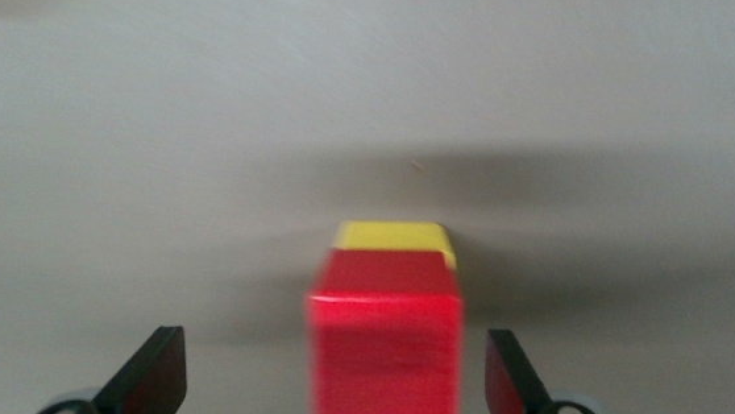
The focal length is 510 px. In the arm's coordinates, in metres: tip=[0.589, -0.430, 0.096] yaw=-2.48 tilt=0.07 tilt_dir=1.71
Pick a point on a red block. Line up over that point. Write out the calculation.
Red block: pixel (386, 351)
Spot straight below the gripper: (340, 322)
Error right in the image ≈ 0.016 m
Error up in the image ≈ -0.011 m
Image right, in the arm's axes = (cos(yaw), sin(yaw)) = (cos(-2.48), sin(-2.48)) = (-0.789, -0.614)
Image up, in the arm's axes = (-sin(yaw), cos(yaw)) = (0.614, -0.789)
Move = error right · image right + error up · image up = 0.016 · (-0.789, -0.614) + (-0.011) · (0.614, -0.789) = (-0.019, -0.001) m
Goal = tip + move = (0.589, -0.430) + (-0.019, -0.001) = (0.570, -0.431) m
Distance to move = √((-0.019)² + (-0.001)²) = 0.019 m
Already lined up (within 0.02 m)? 0.019 < 0.02, so yes
